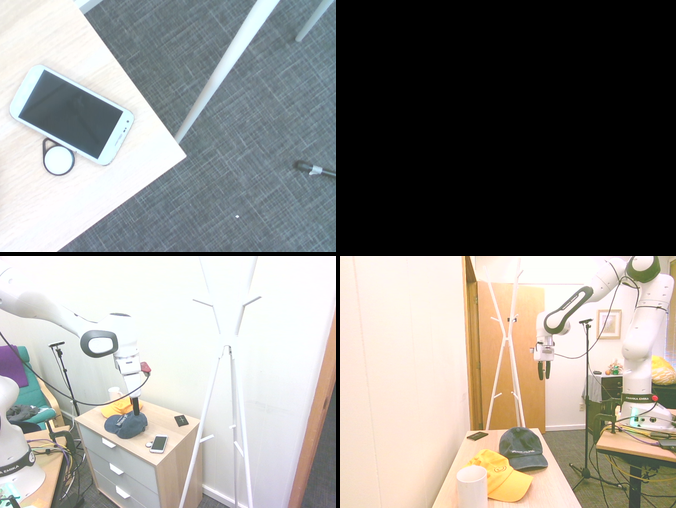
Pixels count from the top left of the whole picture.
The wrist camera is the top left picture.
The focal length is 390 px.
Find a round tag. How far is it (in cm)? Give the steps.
Position in the image: (58, 159)
Opposite edges: (42, 152), (72, 167)
Size in the image = sqrt((72 - 42)^2 + (167 - 152)^2) = 34 px
True size: about 3.7 cm
Distance = focal length * true size / size in the image = 390 * 3.7 / 34 = 42.4 cm
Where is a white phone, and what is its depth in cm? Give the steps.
Position in the image: (72, 115)
Opposite edges: (19, 88), (123, 142)
Size in the image = sqrt((123 - 19)^2 + (142 - 88)^2) = 117 px
True size: about 13.0 cm
Distance = focal length * true size / size in the image = 390 * 13.0 / 117 = 43.3 cm
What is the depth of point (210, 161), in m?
1.183
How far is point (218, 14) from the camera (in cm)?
122.3
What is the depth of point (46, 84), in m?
0.436
